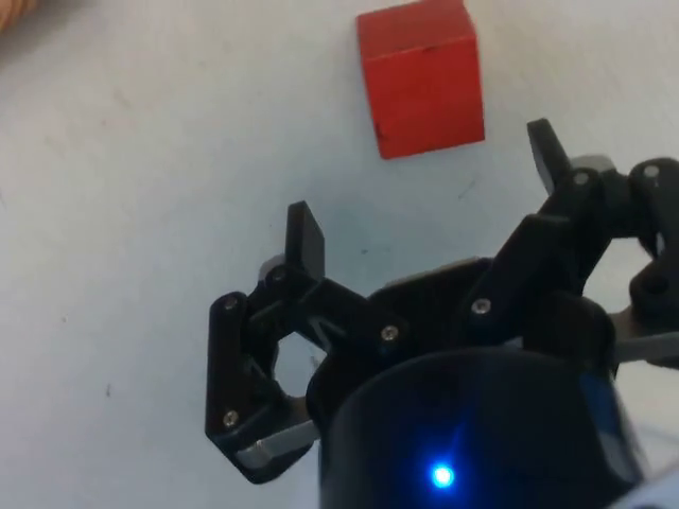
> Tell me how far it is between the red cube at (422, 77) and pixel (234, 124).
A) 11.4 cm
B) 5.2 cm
A
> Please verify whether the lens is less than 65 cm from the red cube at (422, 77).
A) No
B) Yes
B
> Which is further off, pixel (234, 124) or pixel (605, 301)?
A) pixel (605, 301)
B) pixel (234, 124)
A
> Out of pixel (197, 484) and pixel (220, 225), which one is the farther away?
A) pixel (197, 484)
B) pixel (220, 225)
A
